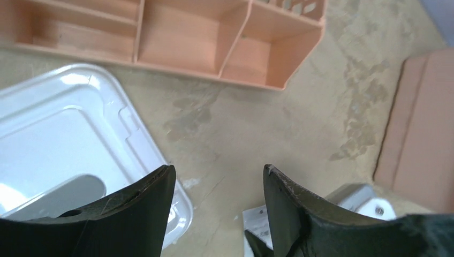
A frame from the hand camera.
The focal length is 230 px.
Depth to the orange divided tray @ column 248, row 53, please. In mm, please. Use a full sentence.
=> The image puts the orange divided tray at a depth of 283 mm.
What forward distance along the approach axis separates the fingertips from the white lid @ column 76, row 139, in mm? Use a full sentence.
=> To be level with the white lid @ column 76, row 139, the gripper must still advance 55 mm.
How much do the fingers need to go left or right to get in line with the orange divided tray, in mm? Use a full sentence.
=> To be in line with the orange divided tray, the fingertips should slide 30 mm to the right.
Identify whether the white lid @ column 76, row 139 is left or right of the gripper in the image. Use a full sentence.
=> The lateral correction needed for the white lid @ column 76, row 139 is to the left.
